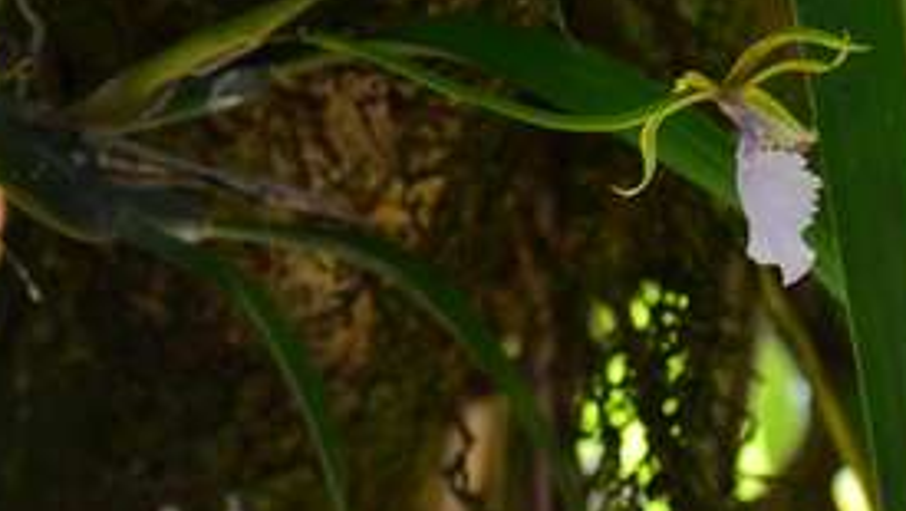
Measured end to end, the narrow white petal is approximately 1.1 inches.
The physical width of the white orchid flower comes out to 1.9 inches.
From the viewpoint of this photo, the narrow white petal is 27.0 inches away.
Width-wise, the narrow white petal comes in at 0.6 inches.
